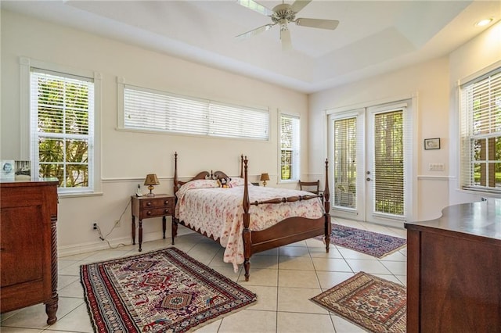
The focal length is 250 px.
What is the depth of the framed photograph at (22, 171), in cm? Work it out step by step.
Opposite edges: (22, 160), (22, 180)
True span ≈ 19.2 cm
Span in pixels = 180 − 160 = 20 px
Depth = focal length × true span ÷ span in pixels = 250 × 19.2 ÷ 20 = 240.0 cm
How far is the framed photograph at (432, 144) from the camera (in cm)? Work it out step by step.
Opposite edges: (423, 143), (440, 143)
True span ≈ 27.7 cm
Span in pixels = 440 − 423 = 17 px
Depth = focal length × true span ÷ span in pixels = 250 × 27.7 ÷ 17 = 407.4 cm
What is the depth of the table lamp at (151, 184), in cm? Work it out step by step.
Opposite edges: (151, 173), (151, 195)
True span ≈ 31.7 cm
Span in pixels = 195 − 173 = 22 px
Depth = focal length × true span ÷ span in pixels = 250 × 31.7 ÷ 22 = 360.2 cm
